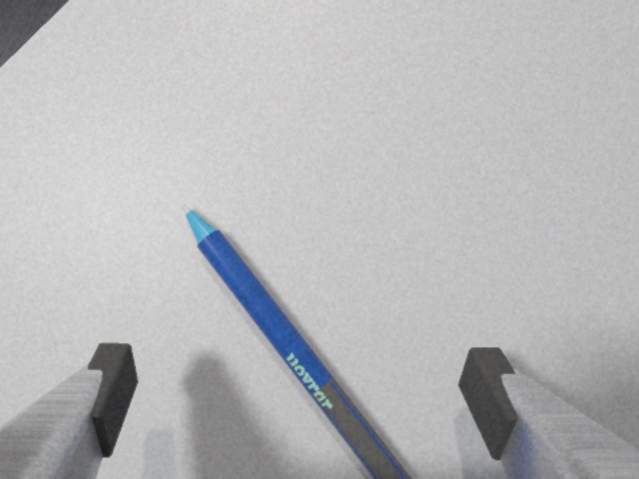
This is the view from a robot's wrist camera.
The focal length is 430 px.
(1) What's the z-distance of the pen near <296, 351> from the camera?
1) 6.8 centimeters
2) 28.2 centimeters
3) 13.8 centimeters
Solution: 3
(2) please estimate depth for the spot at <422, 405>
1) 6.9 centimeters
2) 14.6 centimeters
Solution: 2
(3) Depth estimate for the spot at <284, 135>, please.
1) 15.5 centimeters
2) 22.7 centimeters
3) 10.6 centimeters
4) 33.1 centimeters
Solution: 1
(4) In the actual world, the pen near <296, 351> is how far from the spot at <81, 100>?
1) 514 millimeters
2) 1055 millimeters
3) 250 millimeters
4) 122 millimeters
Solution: 4
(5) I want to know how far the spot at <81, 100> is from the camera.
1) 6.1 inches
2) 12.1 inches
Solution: 1
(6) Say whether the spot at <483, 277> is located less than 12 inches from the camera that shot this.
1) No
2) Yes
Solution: 2
